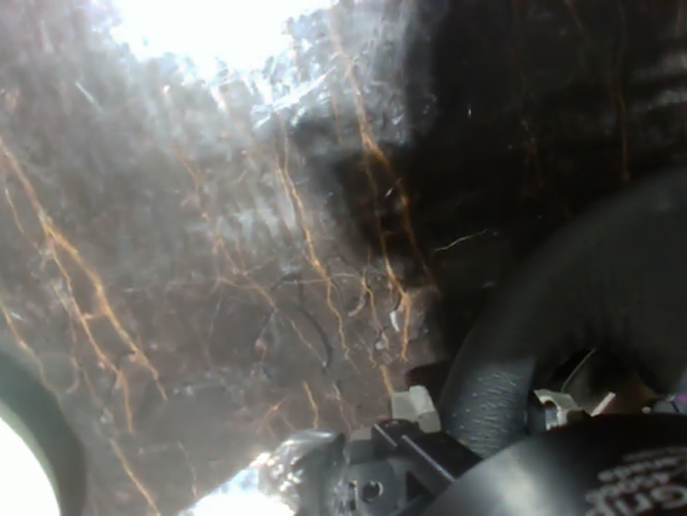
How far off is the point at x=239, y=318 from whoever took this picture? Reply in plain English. The point at x=239, y=318 sits 317mm from the camera.
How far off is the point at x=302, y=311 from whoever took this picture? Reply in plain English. The point at x=302, y=311 sits 316mm from the camera.
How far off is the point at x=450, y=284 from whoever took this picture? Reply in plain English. The point at x=450, y=284 sits 313mm from the camera.
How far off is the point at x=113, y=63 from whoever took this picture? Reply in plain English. The point at x=113, y=63 sits 265mm from the camera.
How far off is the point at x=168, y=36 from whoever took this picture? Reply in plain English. The point at x=168, y=36 sits 261mm from the camera.
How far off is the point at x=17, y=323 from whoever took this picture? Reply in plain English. The point at x=17, y=323 sits 313mm from the camera.
